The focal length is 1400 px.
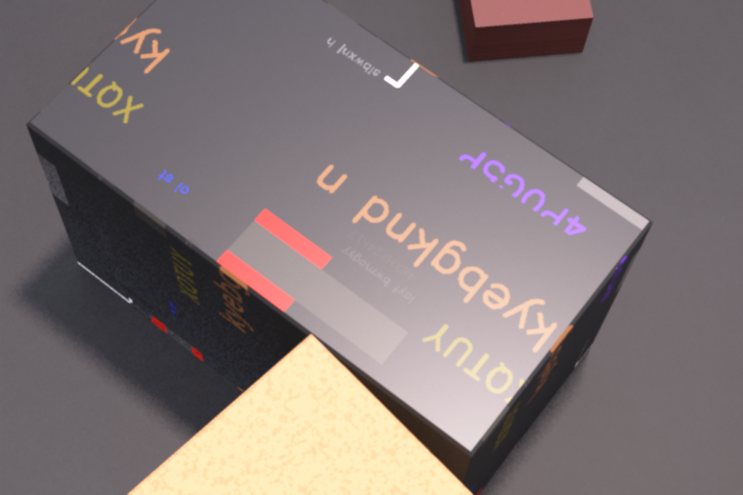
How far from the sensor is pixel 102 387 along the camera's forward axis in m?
0.377

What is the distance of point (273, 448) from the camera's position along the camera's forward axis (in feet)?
0.884

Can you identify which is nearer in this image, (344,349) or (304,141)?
(344,349)

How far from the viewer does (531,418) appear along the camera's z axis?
36.1cm

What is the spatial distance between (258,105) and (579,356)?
11.3 centimetres

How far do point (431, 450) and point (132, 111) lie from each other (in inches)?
4.05

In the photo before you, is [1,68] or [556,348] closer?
[556,348]

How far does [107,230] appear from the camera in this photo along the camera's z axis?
0.343 m

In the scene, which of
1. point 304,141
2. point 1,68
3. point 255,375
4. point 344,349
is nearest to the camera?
point 344,349

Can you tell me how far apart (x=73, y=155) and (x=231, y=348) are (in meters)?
0.066

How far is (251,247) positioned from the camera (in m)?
0.308

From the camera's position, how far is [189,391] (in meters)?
0.378

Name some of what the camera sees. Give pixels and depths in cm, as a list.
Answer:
- box [334,216]: 31.1 cm

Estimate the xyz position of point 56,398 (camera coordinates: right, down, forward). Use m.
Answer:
(-0.084, 0.041, 0.375)

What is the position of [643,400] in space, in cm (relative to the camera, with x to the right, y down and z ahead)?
(7.4, 4.2, 38.1)

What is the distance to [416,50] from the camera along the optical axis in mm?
426

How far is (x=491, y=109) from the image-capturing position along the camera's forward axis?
41.8 centimetres

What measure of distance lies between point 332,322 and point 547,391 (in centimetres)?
7.7
